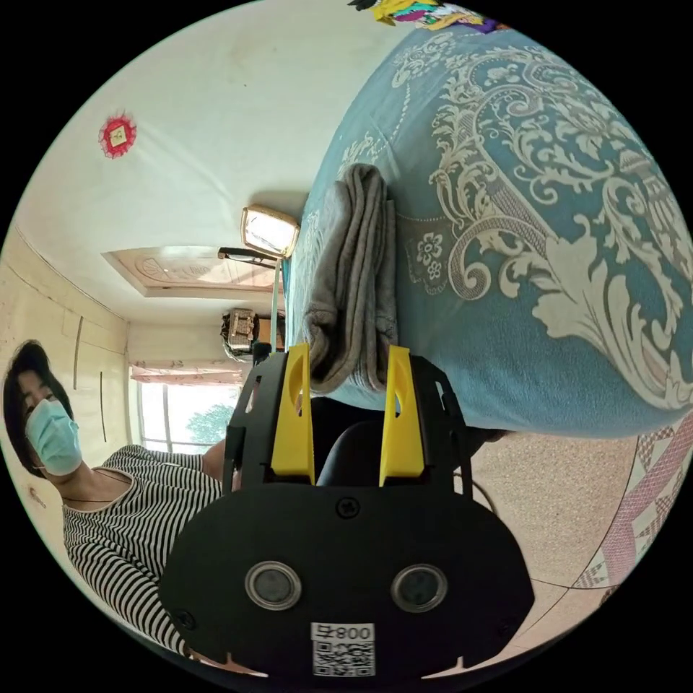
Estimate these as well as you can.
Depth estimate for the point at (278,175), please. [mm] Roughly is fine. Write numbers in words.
Seven hundred thirteen millimetres
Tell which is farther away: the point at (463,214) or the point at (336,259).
The point at (336,259)
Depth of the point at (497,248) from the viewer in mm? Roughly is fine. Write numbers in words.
One hundred fourteen millimetres
